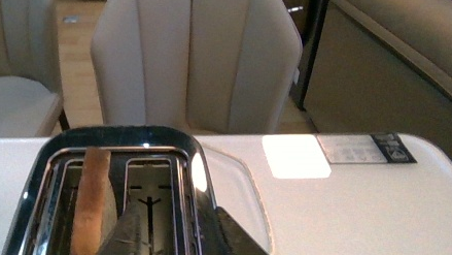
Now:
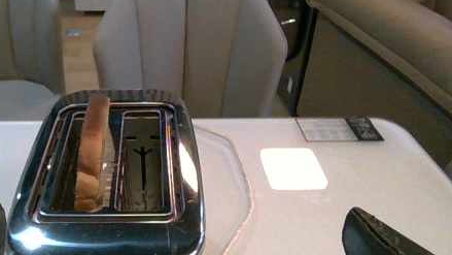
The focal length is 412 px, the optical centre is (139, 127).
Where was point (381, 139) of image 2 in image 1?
[413, 161]
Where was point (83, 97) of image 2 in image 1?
[79, 138]
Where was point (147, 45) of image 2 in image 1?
[149, 44]
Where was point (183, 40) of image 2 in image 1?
[188, 38]
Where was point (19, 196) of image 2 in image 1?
out of view
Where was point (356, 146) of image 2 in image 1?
[386, 169]
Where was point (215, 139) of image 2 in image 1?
[228, 162]
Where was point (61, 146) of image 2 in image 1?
[51, 208]
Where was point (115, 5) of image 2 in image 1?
out of view
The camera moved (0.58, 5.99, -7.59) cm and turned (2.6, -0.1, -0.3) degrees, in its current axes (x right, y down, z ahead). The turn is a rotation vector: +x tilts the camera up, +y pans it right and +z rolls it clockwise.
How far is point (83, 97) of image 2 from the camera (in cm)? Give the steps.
Same point in image 1: (79, 138)
Lens distortion: small
With the camera's turn undone = (79, 138) rotated by (-2.6, 0.1, 0.3) degrees = (79, 156)
Shift in y = 156 − 97 = 59 px
Pixels from centre = 156 − 127 = 29 px
Depth = (focal length × move down − pixels from centre × move ahead) ÷ shift = (412 × 5.99 − 29 × (-7.59)) ÷ 59 = (2467.88 − (-220.11)) ÷ 59 = 2687.99 ÷ 59 = 45.6 cm
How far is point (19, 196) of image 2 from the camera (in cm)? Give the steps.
Same point in image 1: out of view, so can't triangulate
Depth by eye ≈ 33.1 cm
